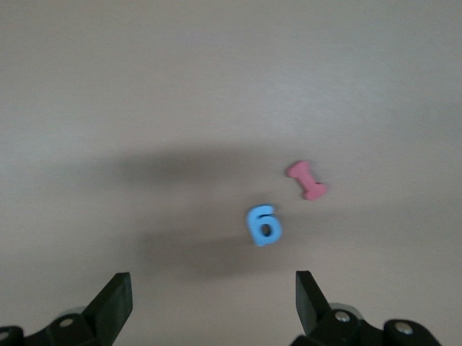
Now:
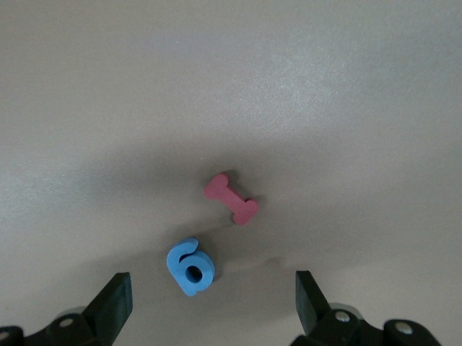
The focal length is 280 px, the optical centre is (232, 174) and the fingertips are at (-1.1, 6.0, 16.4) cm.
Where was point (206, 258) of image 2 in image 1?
[277, 220]
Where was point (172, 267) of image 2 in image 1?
[250, 222]
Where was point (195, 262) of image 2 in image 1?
[269, 221]
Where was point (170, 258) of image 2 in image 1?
[249, 215]
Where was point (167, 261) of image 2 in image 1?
[246, 217]
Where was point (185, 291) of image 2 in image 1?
[256, 242]
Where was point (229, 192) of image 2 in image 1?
[306, 175]
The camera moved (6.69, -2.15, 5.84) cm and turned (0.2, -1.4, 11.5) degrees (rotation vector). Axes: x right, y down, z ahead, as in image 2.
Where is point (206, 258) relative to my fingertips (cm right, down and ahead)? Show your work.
In image 1: (277, 220)
Lens distortion: small
Corrected for the turn = (277, 220) rotated by (-0.2, 1.4, -11.5) degrees = (292, 211)
Disparity in x = 292 − 206 = 86 px
Pixels from centre = 292 − 232 = 60 px
Depth = (focal length × move right − pixels from centre × move ahead) / disparity = (280 × 6.69 − 60 × 5.84) / 86 = (1873.2 − 350.4) / 86 = 1522.8 / 86 = 17.7 cm
Right of the camera = (x − centre x) × depth / focal length = (206 − 232) × 17.7 / 280 = -1.6 cm
Down from the camera = (y − centre y) × depth / focal length = (258 − 174) × 17.7 / 280 = 5.3 cm
Offset = (right, down, depth) − fingertips = (-1.6, 5.3, 17.7) − (-1.1, 6.0, 16.4) = (-0.5, -0.7, 1.3) cm
Between the fingers? maybe
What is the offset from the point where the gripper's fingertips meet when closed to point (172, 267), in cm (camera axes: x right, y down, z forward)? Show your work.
In image 1: (250, 222)
Lens distortion: small
Corrected for the turn = (250, 222) rotated by (-0.2, 1.4, -11.5) degrees = (266, 218)
Disparity in x = 266 − 172 = 94 px
Pixels from centre = 266 − 232 = 34 px
Depth = (focal length × move right − pixels from centre × move ahead) / disparity = (280 × 6.69 − 34 × 5.84) / 94 = (1873.2 − 198.56) / 94 = 1674.64 / 94 = 17.8 cm
Right of the camera = (x − centre x) × depth / focal length = (172 − 232) × 17.8 / 280 = -3.8 cm
Down from the camera = (y − centre y) × depth / focal length = (267 − 174) × 17.8 / 280 = 5.9 cm
Offset = (right, down, depth) − fingertips = (-3.8, 5.9, 17.8) − (-1.1, 6.0, 16.4) = (-2.7, -0.1, 1.4) cm
Between the fingers? maybe
